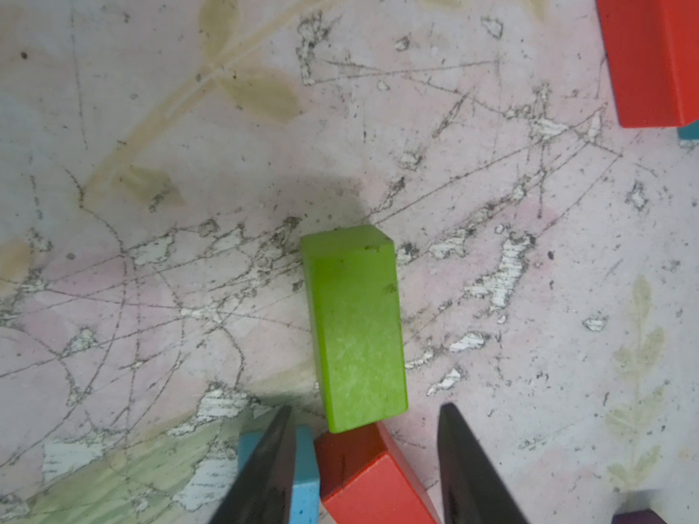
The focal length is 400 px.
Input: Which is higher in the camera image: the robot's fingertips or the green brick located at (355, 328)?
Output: the green brick located at (355, 328)
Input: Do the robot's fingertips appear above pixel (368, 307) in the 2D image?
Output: no
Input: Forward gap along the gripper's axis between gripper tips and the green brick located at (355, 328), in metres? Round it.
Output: 0.04
